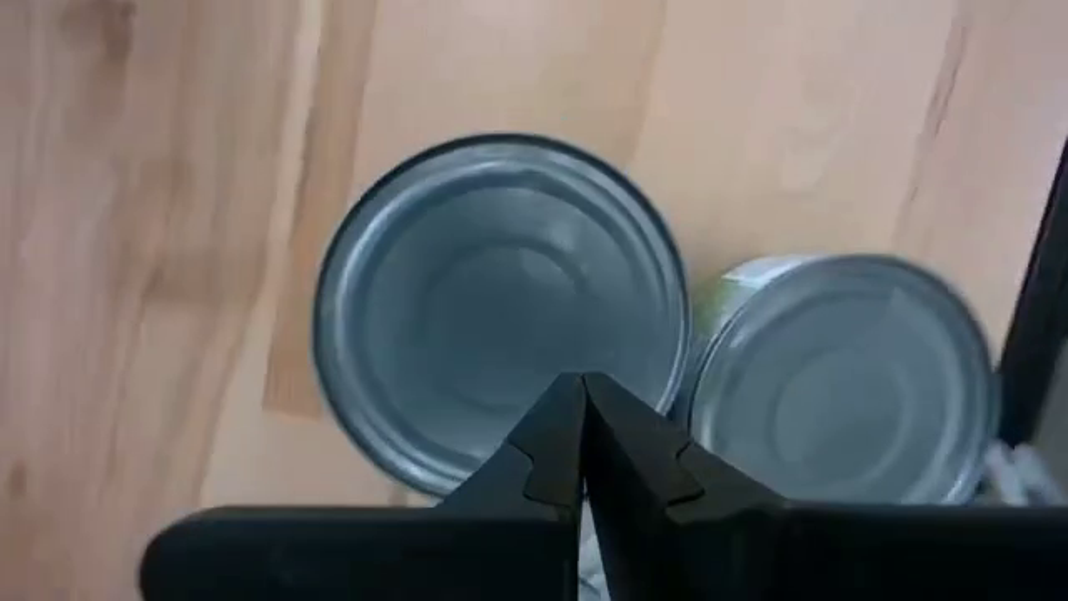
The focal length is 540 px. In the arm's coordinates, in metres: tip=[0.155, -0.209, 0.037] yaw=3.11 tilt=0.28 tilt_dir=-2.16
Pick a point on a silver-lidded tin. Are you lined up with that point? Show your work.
Silver-lidded tin: at (503, 301)
Going straight down, the gripper lands at: (547, 352)
Error right in the image ≈ -0.015 m
Error up in the image ≈ 0.018 m
Image right, in the arm's axes = (cos(yaw), sin(yaw)) = (cos(3.11), sin(3.11)) = (-1.000, 0.032)
Image up, in the arm's axes = (-sin(yaw), cos(yaw)) = (-0.032, -1.000)
Move = error right × image right + error up × image up = -0.015 × (-1.000, 0.032) + 0.018 × (-0.032, -1.000) = (0.014, -0.018) m
Target = tip + move = (0.155, -0.209) + (0.014, -0.018) = (0.169, -0.227) m
Distance to move = √(0.014² + (-0.018)²) = 0.023 m
Lined up (within 0.02 m)? 0.023 ≥ 0.02, so no
